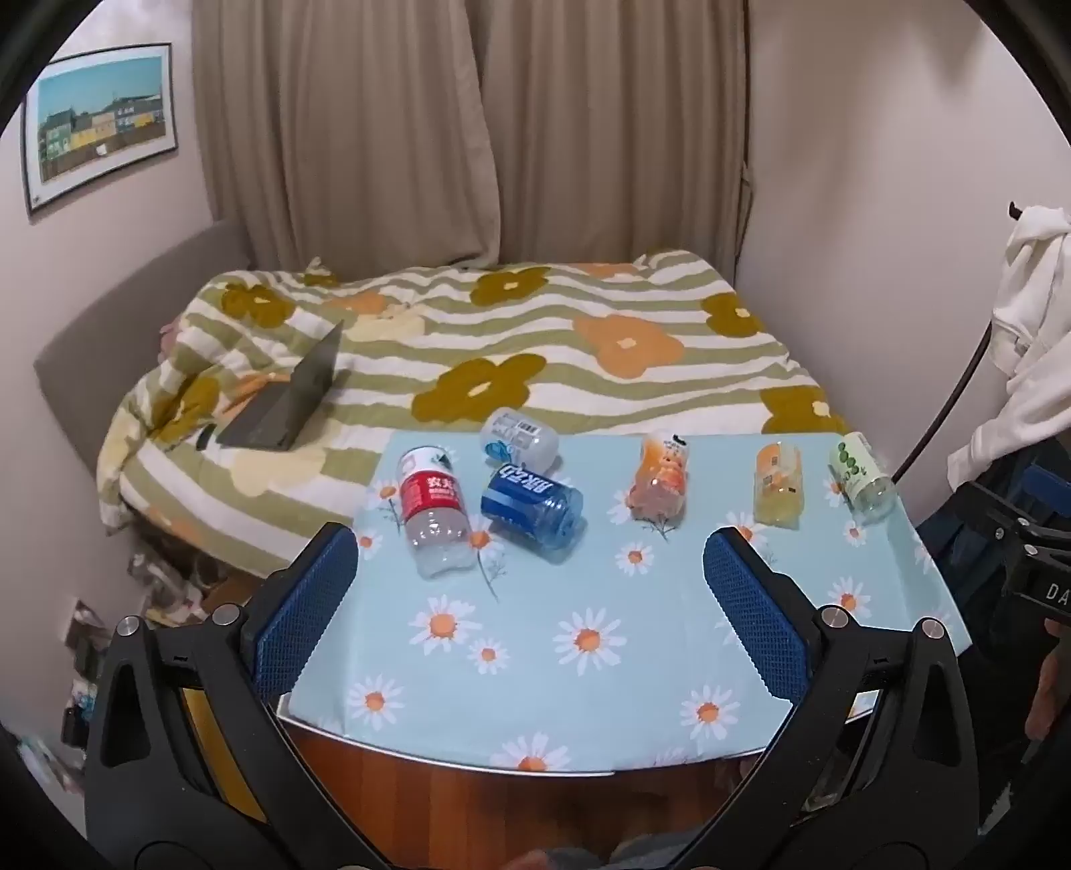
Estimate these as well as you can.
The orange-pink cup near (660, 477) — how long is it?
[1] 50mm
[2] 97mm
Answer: 2
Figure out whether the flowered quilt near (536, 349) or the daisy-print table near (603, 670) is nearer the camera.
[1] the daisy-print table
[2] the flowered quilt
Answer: 1
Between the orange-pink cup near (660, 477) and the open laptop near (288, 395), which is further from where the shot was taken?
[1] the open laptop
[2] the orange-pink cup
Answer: 1
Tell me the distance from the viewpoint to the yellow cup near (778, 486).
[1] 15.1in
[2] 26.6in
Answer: 1
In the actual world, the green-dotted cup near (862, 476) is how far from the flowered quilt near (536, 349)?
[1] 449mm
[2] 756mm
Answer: 2
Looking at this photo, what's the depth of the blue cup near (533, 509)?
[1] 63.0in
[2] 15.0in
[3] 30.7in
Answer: 2
